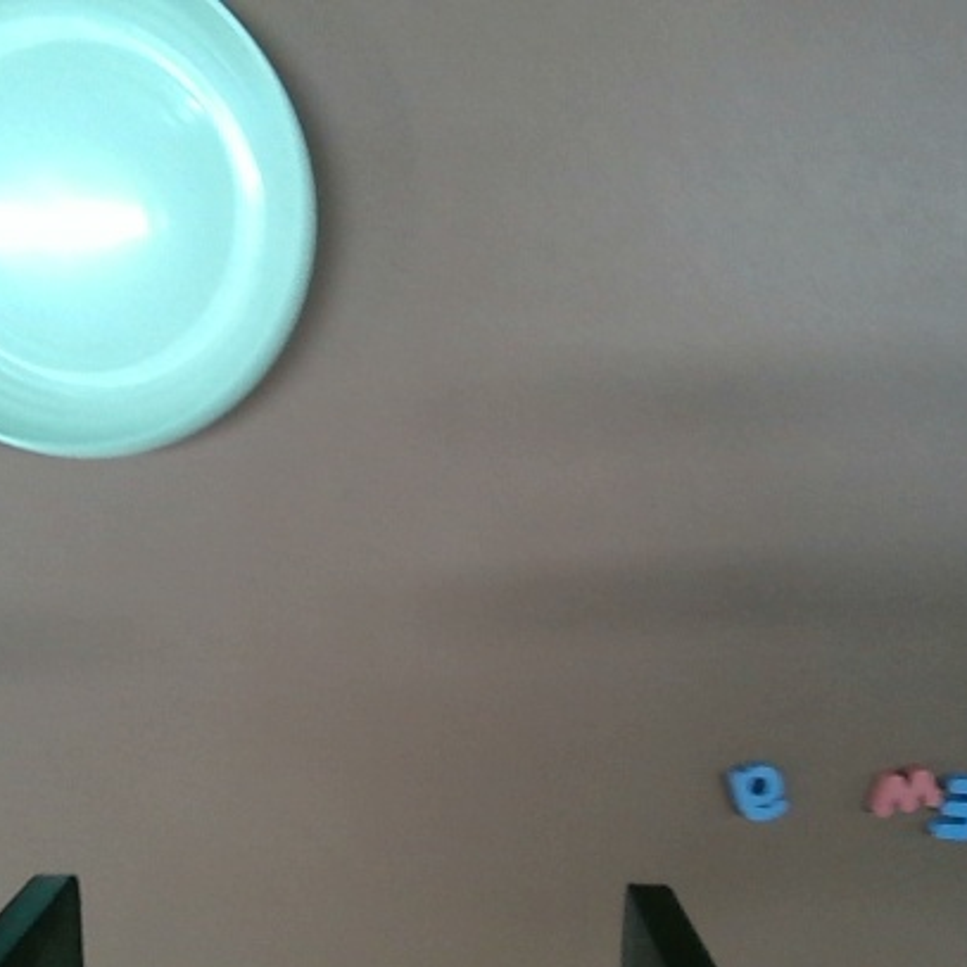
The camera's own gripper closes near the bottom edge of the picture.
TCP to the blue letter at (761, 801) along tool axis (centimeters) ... 31.6
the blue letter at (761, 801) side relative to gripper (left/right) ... right
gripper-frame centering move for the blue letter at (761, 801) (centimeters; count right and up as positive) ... 19.5, -8.3
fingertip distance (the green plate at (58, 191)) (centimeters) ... 34.4
